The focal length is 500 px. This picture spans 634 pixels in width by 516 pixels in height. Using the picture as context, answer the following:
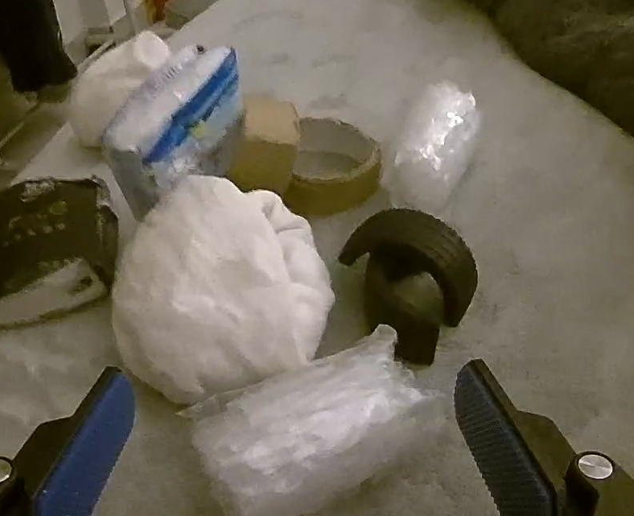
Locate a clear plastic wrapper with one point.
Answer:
[311,437]

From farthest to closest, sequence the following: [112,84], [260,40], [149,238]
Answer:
[260,40] → [112,84] → [149,238]

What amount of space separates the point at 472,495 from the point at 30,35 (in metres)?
0.778

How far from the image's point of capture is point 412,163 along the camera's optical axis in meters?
0.181

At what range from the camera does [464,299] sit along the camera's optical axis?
0.159 m

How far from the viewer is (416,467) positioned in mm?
129

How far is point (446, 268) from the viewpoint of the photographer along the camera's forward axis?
15.6 cm

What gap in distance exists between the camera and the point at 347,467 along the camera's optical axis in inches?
4.40

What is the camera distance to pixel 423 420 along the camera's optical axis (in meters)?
0.121

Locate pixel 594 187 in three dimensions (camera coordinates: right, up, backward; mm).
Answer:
(131, 31, -205)

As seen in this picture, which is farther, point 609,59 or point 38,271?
point 609,59

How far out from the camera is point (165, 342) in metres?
0.132

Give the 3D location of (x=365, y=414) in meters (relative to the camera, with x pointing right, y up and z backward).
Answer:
(0.012, -0.038, -0.117)

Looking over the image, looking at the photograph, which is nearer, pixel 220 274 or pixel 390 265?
pixel 220 274

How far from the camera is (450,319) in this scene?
0.160 metres

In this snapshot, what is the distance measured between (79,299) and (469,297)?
0.140m

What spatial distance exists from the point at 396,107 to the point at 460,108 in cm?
6.3

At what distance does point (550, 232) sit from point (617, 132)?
104 millimetres
